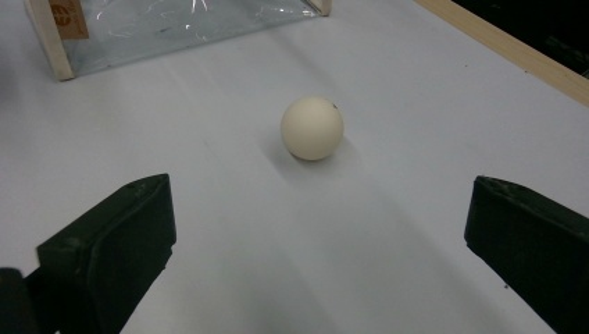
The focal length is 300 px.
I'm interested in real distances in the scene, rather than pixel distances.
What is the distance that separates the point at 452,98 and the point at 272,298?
0.707 ft

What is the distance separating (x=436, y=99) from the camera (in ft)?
0.821

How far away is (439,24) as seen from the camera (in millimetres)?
327

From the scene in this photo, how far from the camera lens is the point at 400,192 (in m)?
0.192

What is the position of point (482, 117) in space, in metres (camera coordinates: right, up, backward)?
(0.152, 0.039, -0.242)

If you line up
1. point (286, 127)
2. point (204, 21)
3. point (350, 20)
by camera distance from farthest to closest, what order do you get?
point (350, 20)
point (204, 21)
point (286, 127)

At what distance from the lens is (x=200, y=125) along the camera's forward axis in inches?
8.26

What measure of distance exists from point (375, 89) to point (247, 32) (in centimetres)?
13.1

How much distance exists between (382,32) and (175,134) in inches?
8.97

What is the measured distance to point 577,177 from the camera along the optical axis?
0.213m

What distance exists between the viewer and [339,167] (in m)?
0.199

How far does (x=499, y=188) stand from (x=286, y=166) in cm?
13.1

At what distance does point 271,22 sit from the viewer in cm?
29.7

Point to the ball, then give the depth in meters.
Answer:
[311,128], 0.176 meters

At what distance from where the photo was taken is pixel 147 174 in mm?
183

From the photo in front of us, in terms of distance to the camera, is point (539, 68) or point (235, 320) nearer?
point (235, 320)

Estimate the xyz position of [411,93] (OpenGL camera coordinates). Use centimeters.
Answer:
(9.8, 6.0, -25.1)

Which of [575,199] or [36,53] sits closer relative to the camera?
[575,199]
